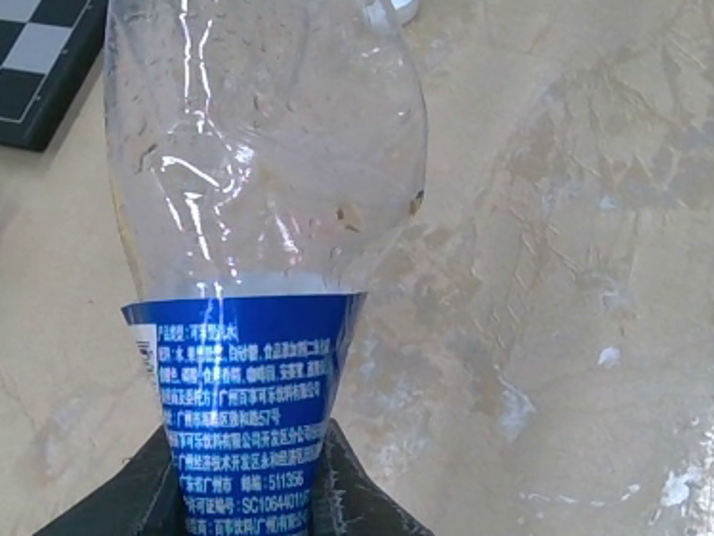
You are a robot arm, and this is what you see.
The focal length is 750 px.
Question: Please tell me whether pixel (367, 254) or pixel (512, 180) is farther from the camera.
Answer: Pixel (512, 180).

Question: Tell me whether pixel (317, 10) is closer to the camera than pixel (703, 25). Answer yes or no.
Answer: Yes.

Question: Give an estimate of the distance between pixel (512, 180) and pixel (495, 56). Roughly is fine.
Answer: 8cm.

